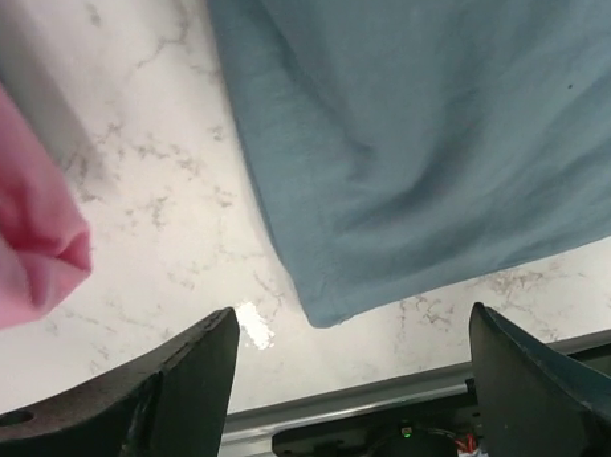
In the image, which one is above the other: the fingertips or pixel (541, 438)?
the fingertips
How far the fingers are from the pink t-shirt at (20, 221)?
113 mm
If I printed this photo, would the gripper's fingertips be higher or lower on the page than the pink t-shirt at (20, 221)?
lower
